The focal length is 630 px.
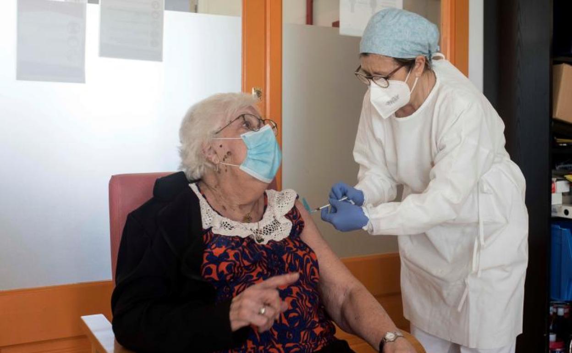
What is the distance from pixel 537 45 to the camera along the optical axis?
2.63 metres

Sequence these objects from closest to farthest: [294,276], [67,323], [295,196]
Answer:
[294,276] < [295,196] < [67,323]

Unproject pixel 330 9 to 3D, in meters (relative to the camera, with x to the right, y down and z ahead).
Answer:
(0.18, -0.69, 2.64)

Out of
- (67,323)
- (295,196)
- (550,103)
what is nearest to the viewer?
(295,196)

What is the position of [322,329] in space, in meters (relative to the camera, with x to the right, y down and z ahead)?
(0.10, 0.41, 1.69)

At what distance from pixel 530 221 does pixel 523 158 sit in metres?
0.27

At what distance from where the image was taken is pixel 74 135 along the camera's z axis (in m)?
2.17

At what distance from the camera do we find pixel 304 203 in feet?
6.22

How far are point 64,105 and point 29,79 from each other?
0.46ft

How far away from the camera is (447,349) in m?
2.05

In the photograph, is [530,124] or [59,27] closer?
[59,27]

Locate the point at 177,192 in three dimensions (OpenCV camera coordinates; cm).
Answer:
(-29, 4, 169)

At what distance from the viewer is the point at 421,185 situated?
2021 millimetres

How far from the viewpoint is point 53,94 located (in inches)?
84.0

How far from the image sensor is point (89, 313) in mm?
2246

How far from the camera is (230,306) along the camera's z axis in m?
1.42

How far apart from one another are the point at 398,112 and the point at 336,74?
71 centimetres

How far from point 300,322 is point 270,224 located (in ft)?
0.94

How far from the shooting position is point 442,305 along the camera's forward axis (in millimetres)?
2002

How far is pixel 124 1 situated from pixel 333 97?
36.7 inches

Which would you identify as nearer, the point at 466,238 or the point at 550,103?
the point at 466,238

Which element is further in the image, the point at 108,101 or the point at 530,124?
the point at 530,124

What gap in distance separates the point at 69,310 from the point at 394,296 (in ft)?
4.64
